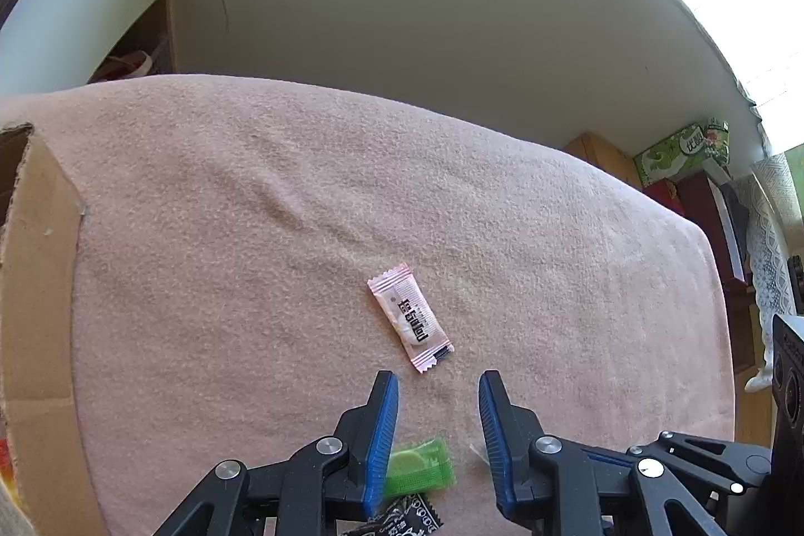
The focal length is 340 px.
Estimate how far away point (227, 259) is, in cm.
12.8
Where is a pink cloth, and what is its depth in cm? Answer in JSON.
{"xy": [245, 208], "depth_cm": 13.6}
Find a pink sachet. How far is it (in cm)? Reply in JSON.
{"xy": [396, 291], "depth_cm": 15.7}
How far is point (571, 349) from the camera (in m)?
0.20
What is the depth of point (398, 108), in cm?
18.9
